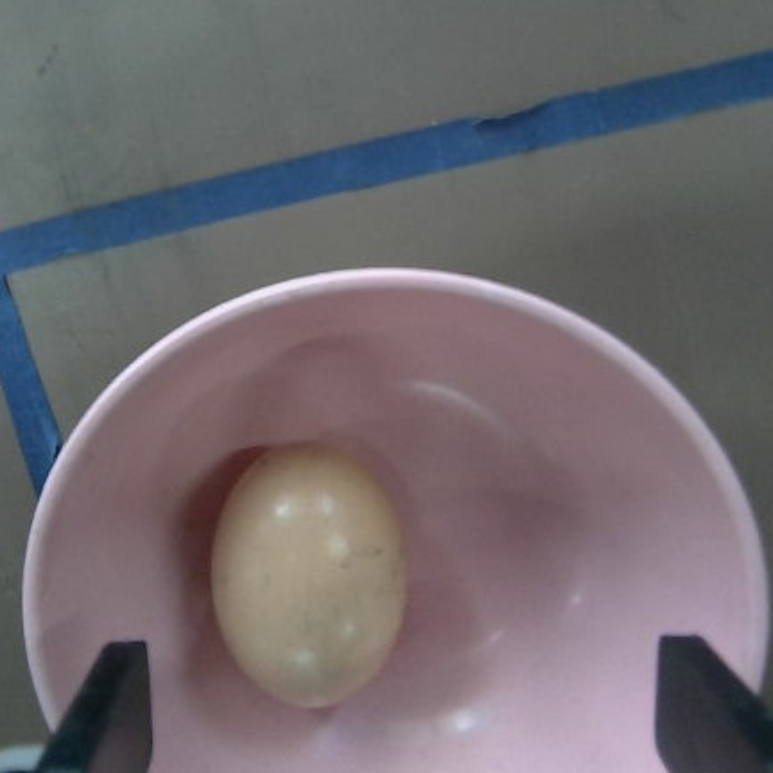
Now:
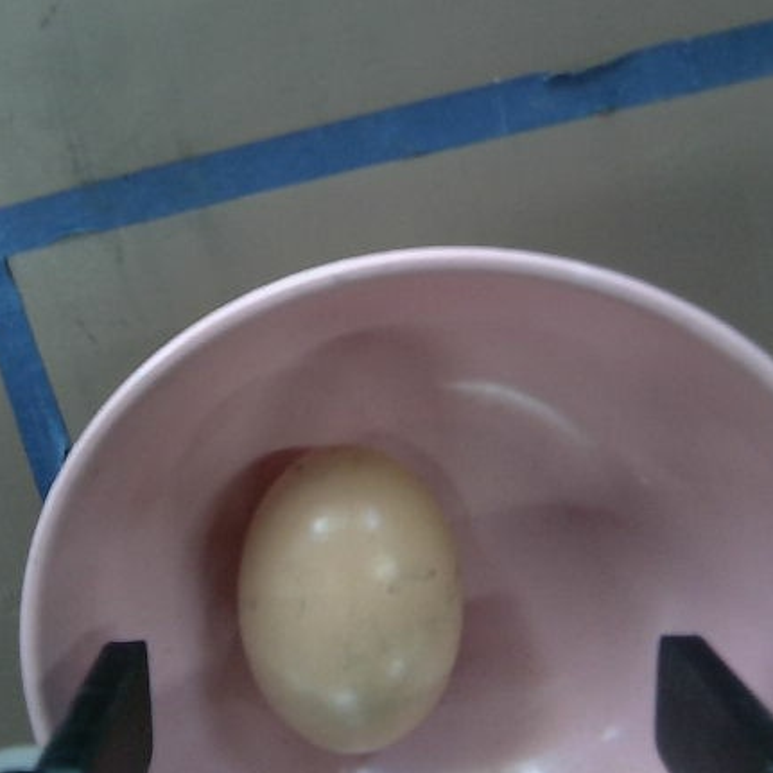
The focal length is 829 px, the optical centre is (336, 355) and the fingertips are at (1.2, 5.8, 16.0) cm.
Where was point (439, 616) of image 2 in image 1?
[385, 587]
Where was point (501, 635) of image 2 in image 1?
[440, 602]
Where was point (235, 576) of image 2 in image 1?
[209, 556]
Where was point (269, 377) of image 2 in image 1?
[236, 380]
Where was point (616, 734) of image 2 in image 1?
[537, 687]
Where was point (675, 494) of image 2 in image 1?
[588, 482]
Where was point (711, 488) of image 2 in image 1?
[616, 478]
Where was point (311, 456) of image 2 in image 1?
[274, 450]
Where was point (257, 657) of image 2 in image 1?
[228, 625]
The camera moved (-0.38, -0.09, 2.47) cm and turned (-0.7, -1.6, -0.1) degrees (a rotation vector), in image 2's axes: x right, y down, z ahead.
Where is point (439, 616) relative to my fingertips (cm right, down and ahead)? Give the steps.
In image 1: (385, 587)
Lens distortion: small
Corrected for the turn = (385, 587) rotated by (0.7, 1.6, 0.1) degrees = (408, 577)
Shift in y = 577 - 616 = -39 px
Pixels from centre = 577 - 355 = 222 px
Depth = (focal length * move down - pixels from centre * move ahead) / shift = (829 * (-0.09) - 222 * 2.47) / (-39) = (-74.61 - 548.34) / (-39) = -622.95 / (-39) = 16.0 cm
Right of the camera = (x - centre x) * depth / focal length = (439 - 336) * 16.0 / 829 = 2.0 cm
Down from the camera = (y - centre y) * depth / focal length = (616 - 355) * 16.0 / 829 = 5.0 cm
From the fingertips = (right, down, depth) - fingertips = (2.0, 5.0, 16.0) - (1.2, 5.8, 16.0) = (0.8, -0.8, 0.0) cm
Between the fingers? yes
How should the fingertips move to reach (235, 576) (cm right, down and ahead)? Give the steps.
In image 1: (209, 556)
Lens distortion: small
Corrected for the turn = (209, 556) rotated by (0.7, 1.6, 0.1) degrees = (233, 544)
Shift in y = 544 - 576 = -32 px
Pixels from centre = 544 - 355 = 189 px
Depth = (focal length * move down - pixels from centre * move ahead) / shift = (829 * (-0.09) - 189 * 2.47) / (-32) = (-74.61 - 466.83) / (-32) = -541.44 / (-32) = 16.9 cm
Right of the camera = (x - centre x) * depth / focal length = (235 - 336) * 16.9 / 829 = -2.1 cm
Down from the camera = (y - centre y) * depth / focal length = (576 - 355) * 16.9 / 829 = 4.5 cm
From the fingertips = (right, down, depth) - fingertips = (-2.1, 4.5, 16.9) - (1.2, 5.8, 16.0) = (-3.3, -1.3, 0.9) cm
Between the fingers? maybe
